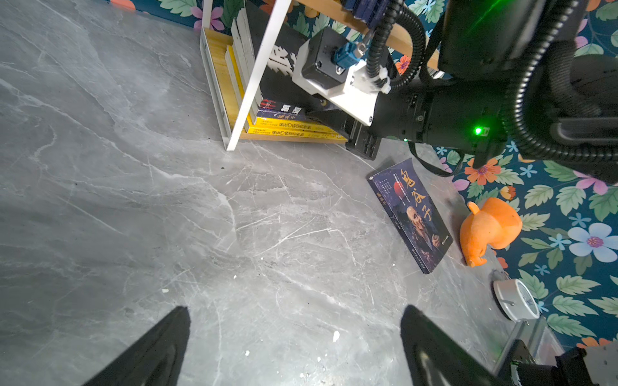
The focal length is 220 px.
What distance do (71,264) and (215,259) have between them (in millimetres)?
122

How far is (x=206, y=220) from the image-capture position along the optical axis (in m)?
0.263

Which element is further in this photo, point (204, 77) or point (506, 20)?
point (204, 77)

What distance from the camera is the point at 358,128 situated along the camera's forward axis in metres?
0.239

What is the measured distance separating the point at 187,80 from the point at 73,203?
0.222 m

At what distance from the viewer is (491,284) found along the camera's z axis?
547 mm

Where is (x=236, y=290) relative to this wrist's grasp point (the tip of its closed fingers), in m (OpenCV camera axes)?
(-0.068, 0.051, 0.154)

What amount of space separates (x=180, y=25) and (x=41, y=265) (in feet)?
1.311

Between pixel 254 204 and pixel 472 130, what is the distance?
0.250 metres

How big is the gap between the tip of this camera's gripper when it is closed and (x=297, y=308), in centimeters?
19.9

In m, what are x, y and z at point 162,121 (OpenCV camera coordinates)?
(-0.179, -0.093, 0.289)

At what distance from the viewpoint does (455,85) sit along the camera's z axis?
0.186 m

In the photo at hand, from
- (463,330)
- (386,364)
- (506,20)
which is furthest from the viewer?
(463,330)

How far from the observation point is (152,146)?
268 millimetres

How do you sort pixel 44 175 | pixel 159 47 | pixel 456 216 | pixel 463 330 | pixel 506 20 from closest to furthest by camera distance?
pixel 506 20 → pixel 44 175 → pixel 159 47 → pixel 463 330 → pixel 456 216

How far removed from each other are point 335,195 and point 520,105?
0.873 feet

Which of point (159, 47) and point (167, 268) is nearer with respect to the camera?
point (167, 268)

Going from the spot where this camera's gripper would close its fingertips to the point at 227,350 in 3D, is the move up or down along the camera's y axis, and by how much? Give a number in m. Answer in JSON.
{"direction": "down", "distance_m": 0.097}

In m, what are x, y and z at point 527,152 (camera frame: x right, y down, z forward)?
(0.174, -0.030, 0.162)

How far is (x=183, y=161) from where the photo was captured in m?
0.280

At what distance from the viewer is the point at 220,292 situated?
0.239 m

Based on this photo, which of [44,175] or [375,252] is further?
[375,252]

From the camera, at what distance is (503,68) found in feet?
0.498

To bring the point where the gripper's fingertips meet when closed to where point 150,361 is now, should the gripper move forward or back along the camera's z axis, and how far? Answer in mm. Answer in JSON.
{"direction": "back", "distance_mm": 31}

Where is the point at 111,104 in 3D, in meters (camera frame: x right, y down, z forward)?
(-0.227, -0.105, 0.266)

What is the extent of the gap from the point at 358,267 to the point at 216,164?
26.6 centimetres

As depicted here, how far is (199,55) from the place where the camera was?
0.373 metres
